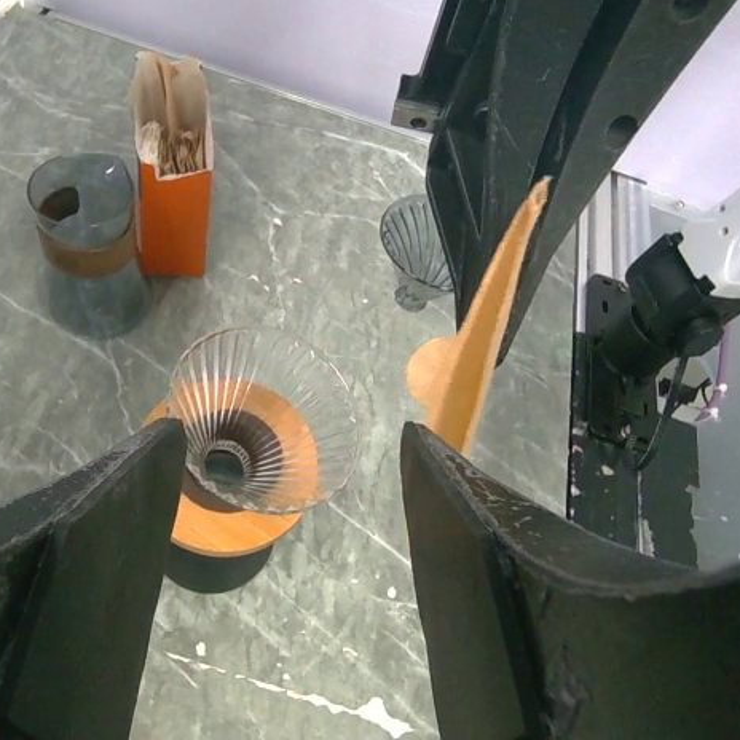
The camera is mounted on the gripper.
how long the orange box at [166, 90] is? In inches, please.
6.8 in.
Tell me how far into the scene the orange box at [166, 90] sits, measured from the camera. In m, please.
0.488 m.
